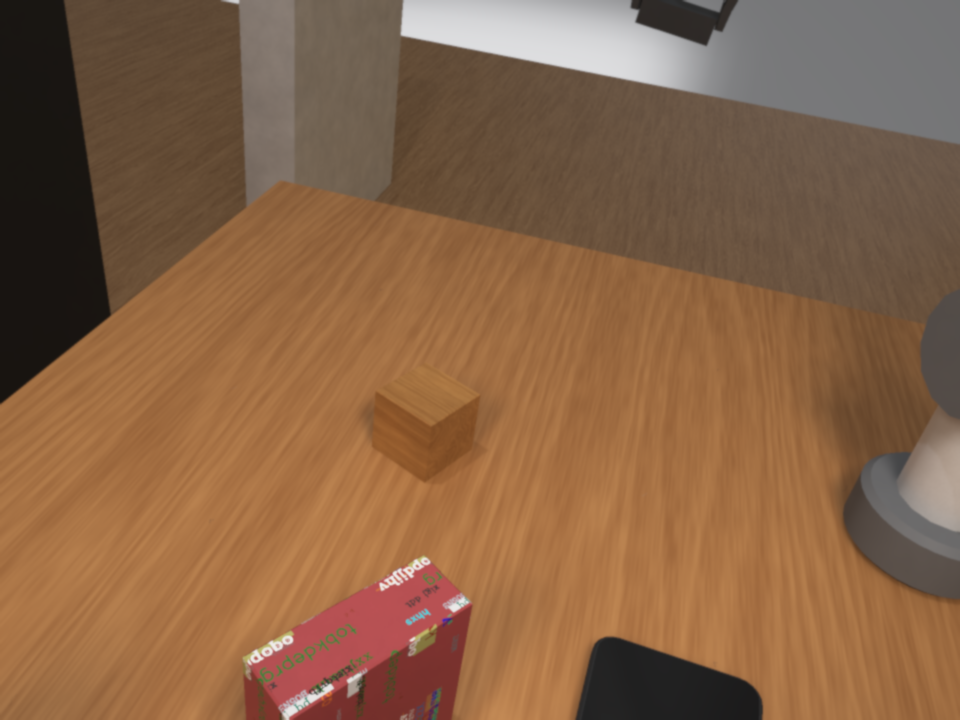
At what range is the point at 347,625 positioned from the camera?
0.897ft

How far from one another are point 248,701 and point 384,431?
21.5 cm

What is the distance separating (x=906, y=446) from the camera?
553 millimetres

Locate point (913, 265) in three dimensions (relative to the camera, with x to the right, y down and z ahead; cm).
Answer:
(149.8, -32.7, 286.6)

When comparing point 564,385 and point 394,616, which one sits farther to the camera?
point 564,385

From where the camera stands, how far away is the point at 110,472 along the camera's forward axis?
0.444 metres

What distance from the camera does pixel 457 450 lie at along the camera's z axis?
1.577 feet

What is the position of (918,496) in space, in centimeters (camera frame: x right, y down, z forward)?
(23.4, 7.3, 44.2)

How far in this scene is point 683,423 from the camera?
21.39 inches

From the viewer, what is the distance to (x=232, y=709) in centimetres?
34.3

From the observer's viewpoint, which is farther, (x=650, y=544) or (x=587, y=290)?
(x=587, y=290)

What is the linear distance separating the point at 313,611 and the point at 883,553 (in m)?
0.302

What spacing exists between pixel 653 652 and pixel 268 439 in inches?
9.53

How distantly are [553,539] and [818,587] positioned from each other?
14.2 cm

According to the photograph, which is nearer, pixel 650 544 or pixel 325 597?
pixel 325 597

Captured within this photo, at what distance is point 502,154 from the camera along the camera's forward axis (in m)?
3.248

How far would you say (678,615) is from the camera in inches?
16.22
